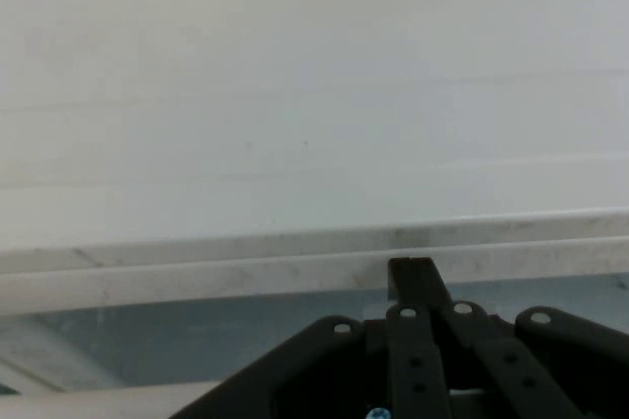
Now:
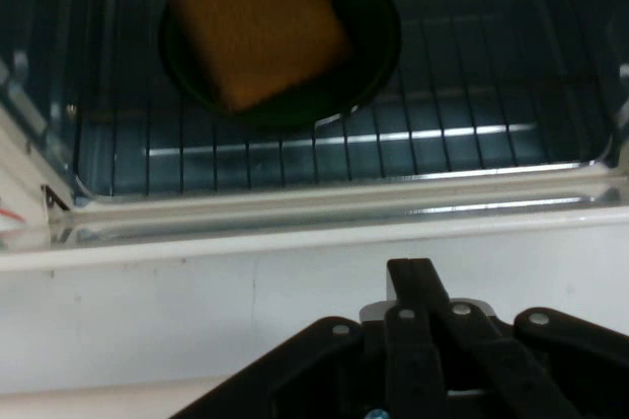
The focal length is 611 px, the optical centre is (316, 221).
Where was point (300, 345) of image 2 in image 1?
on the gripper
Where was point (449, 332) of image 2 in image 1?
on the gripper
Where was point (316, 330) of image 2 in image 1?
on the gripper
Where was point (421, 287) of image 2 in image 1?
on the gripper
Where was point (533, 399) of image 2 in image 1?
on the gripper
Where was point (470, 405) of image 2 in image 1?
on the gripper
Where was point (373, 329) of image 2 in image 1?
on the gripper
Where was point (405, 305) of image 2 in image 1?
on the gripper
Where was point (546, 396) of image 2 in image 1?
on the gripper
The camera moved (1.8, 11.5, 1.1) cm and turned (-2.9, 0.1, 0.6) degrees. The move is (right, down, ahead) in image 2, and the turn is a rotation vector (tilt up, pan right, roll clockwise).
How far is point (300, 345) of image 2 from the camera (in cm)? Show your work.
Match in image 1: it moves with the camera, so can't triangulate
Estimated depth ~ 13.4 cm
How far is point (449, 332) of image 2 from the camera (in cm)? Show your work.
Match in image 1: it moves with the camera, so can't triangulate
Estimated depth ~ 13.9 cm
